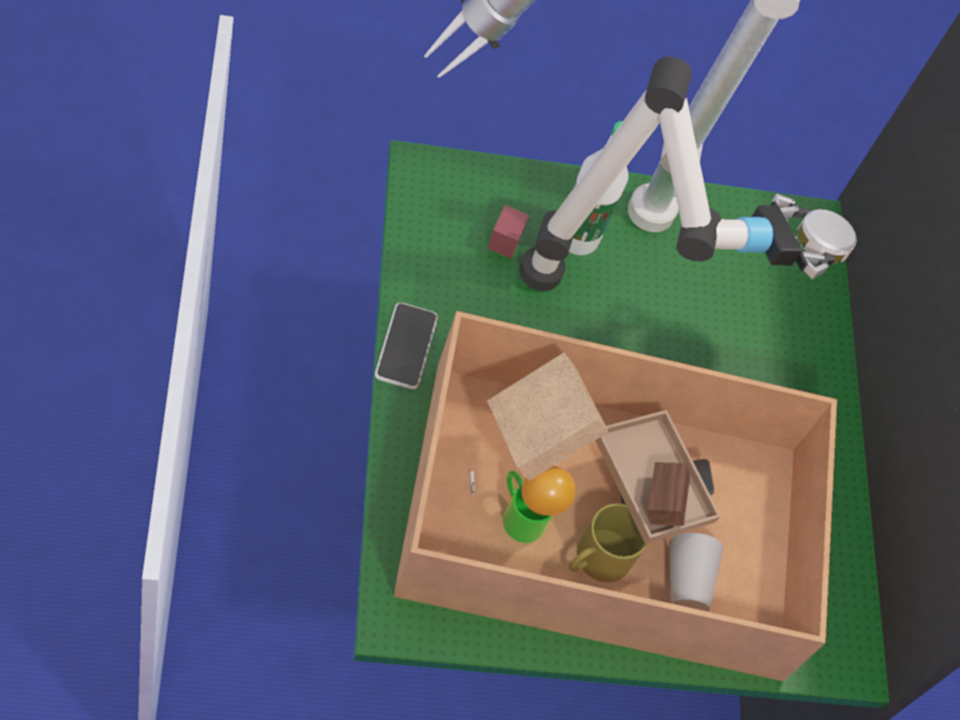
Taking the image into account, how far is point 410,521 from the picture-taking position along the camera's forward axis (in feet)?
8.005

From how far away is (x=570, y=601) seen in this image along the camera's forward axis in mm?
2348

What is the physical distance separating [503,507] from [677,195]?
21.62 inches

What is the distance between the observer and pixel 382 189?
11.826 ft

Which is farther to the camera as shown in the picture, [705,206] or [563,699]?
[563,699]

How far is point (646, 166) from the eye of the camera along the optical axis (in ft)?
12.375

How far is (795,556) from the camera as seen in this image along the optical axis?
8.331ft

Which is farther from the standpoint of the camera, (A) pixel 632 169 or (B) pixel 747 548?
(A) pixel 632 169

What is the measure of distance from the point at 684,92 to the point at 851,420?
2.394 feet

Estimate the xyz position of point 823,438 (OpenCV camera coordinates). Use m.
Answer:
(0.526, 0.120, 2.535)

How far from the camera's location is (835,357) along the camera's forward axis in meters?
2.787

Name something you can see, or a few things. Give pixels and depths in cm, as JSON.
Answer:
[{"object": "mug", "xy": [522, 515], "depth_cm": 244.4}]

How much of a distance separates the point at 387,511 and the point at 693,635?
491 millimetres

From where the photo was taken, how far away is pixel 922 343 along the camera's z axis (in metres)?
2.529

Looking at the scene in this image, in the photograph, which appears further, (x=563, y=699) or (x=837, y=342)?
(x=563, y=699)

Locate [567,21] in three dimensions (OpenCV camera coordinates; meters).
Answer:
(0.208, -0.806, 3.941)

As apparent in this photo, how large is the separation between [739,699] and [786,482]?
0.702m

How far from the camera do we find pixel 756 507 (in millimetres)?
2614
